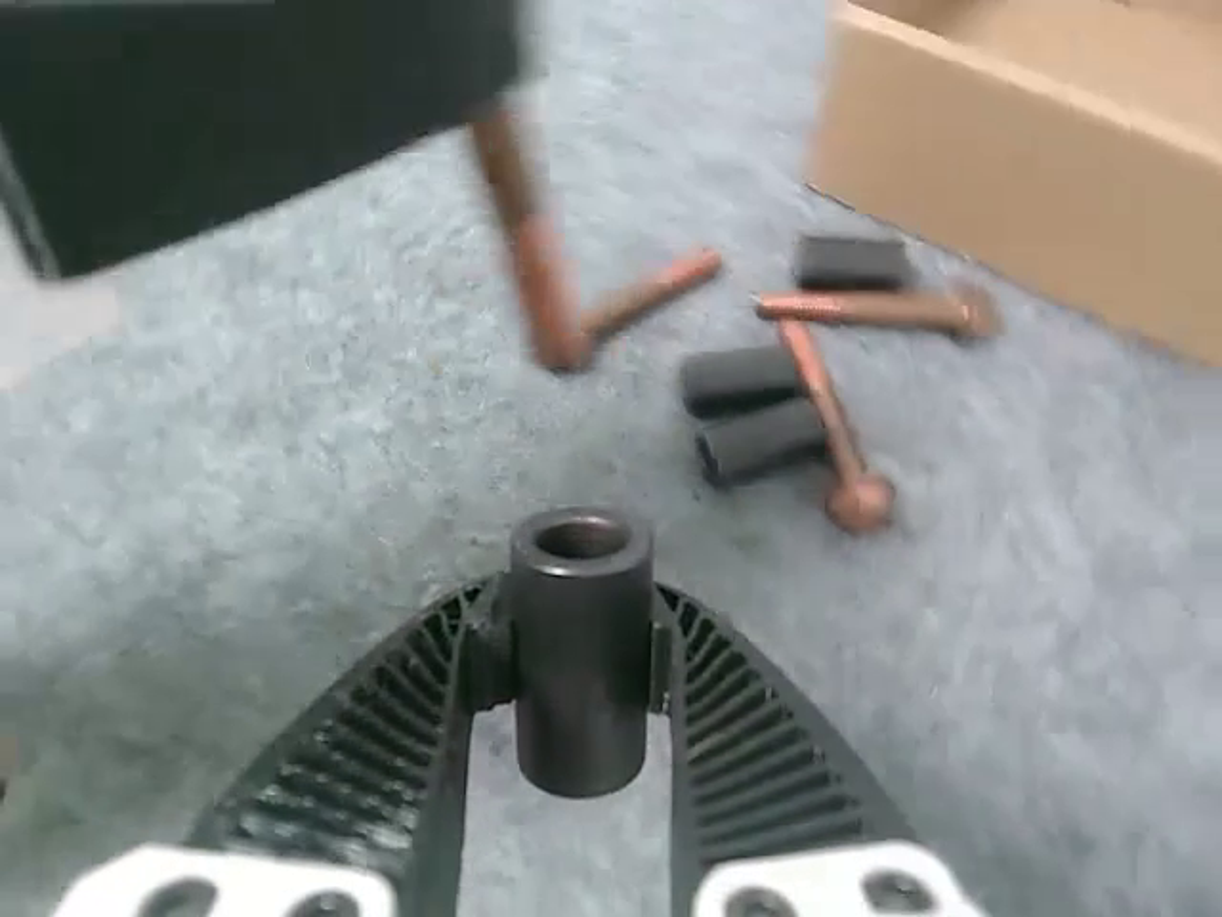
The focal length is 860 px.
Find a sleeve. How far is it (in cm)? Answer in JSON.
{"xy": [579, 698], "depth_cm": 11.9}
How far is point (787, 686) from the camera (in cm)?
10.4
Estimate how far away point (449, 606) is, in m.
0.123
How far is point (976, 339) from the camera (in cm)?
28.6
